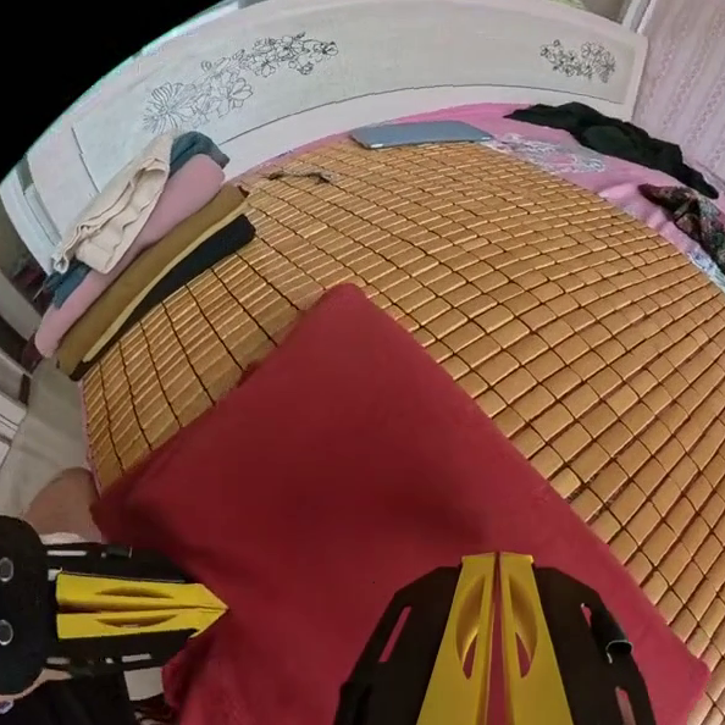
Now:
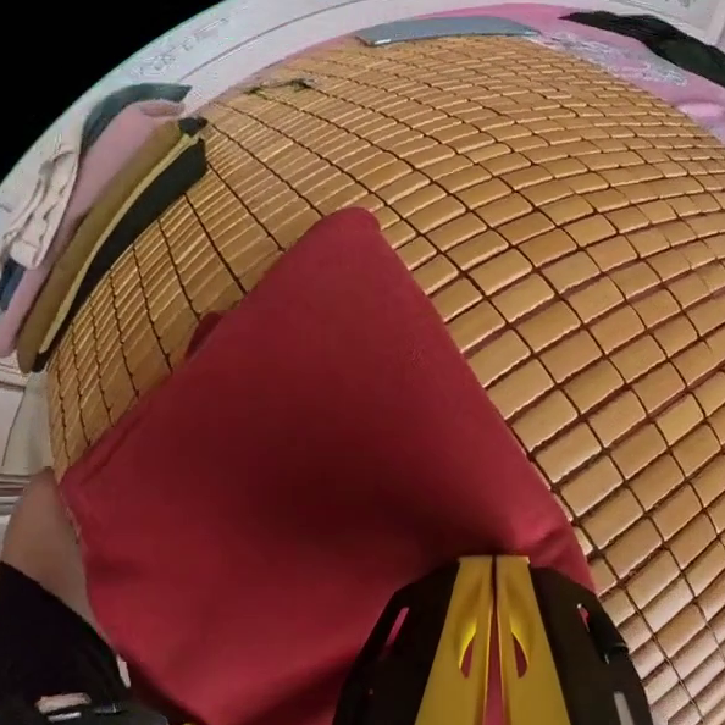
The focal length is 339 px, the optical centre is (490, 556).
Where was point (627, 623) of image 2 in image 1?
[603, 517]
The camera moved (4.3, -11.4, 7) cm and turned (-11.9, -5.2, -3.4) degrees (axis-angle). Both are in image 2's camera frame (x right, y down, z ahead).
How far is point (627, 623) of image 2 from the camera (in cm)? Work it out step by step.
Same point in image 1: (603, 517)
Lens distortion: too large to triangulate
Depth by eye ≈ 17.4 cm
